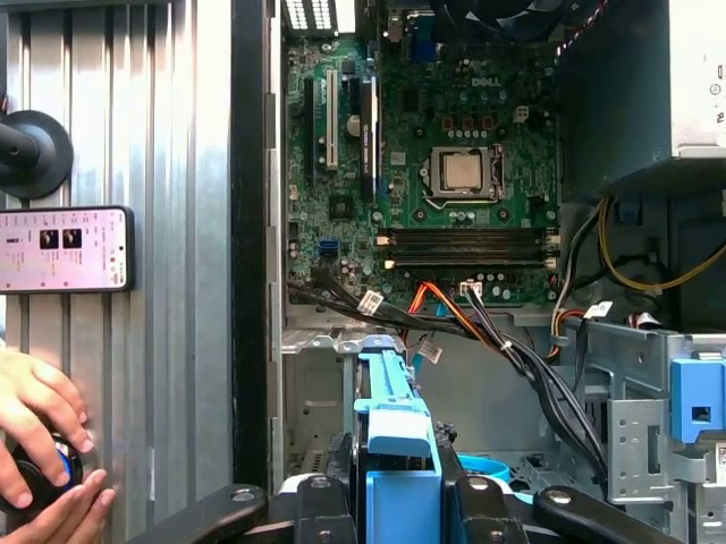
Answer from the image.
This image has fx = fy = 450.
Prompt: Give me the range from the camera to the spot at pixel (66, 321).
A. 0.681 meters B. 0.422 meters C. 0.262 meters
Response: B

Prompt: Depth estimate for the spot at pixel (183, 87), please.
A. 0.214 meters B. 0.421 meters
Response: B

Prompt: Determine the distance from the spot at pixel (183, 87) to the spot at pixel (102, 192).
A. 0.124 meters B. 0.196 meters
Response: A

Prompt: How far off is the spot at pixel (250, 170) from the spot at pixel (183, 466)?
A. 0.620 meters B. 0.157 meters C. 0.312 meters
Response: C

